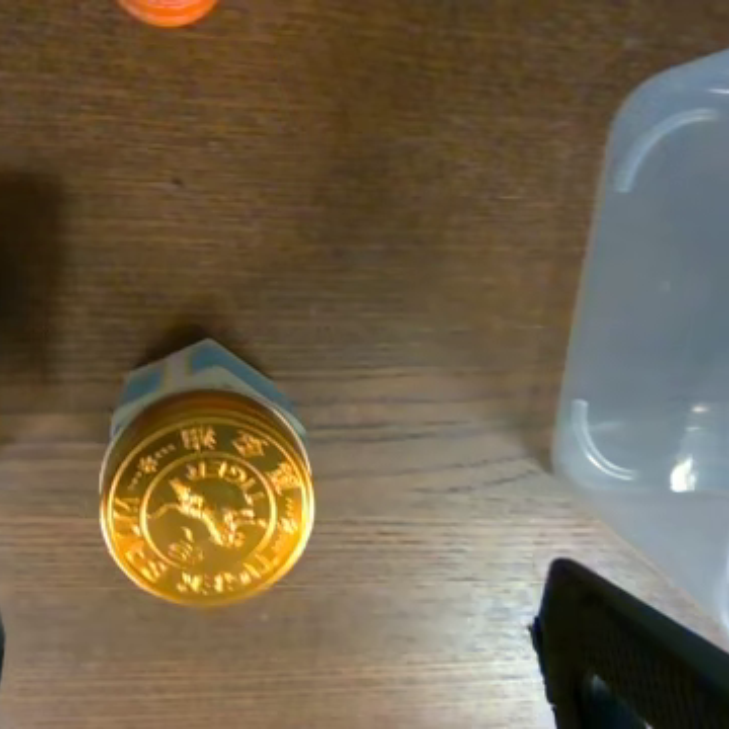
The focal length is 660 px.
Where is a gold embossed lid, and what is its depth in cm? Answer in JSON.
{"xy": [205, 503], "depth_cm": 11.6}
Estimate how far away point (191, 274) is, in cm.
15.8
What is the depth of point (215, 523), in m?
0.117
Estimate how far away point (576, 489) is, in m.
0.187
